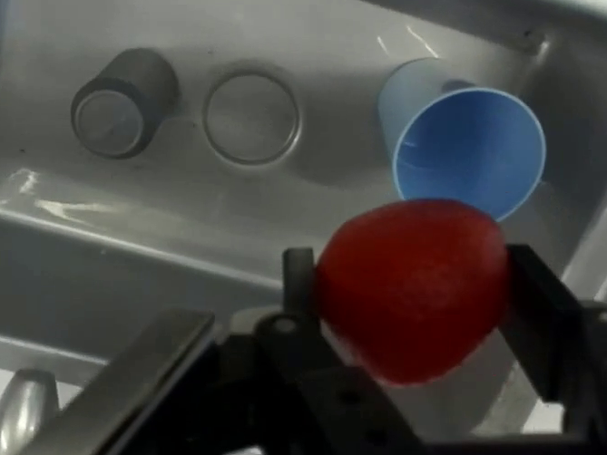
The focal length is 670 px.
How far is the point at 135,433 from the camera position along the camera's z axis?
3.71 inches

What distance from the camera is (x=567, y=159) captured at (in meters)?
0.219

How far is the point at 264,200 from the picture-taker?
11.52 inches

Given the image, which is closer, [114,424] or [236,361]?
[114,424]

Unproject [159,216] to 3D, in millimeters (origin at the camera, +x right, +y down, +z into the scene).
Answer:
(-64, -5, 294)

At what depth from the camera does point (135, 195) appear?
11.43 inches

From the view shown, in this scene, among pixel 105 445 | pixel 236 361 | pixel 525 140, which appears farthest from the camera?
pixel 525 140

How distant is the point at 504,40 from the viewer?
258 millimetres

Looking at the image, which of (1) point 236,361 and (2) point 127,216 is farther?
(2) point 127,216

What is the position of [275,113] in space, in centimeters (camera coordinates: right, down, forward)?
(-1.2, -4.8, 27.8)

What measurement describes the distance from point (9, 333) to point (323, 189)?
0.451ft

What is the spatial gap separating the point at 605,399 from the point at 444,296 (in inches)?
2.08

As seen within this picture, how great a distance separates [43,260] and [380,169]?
0.144 m

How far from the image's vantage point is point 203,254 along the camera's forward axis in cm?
29.5

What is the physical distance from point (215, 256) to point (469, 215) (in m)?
0.156

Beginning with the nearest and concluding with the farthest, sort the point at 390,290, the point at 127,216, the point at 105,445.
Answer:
the point at 105,445 → the point at 390,290 → the point at 127,216

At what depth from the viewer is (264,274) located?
0.974 feet

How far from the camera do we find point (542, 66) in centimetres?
25.4

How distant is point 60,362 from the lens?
22.1cm

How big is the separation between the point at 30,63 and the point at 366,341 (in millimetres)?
192

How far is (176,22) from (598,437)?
219 millimetres

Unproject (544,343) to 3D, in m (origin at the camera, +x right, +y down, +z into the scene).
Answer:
(0.051, 0.024, 0.140)
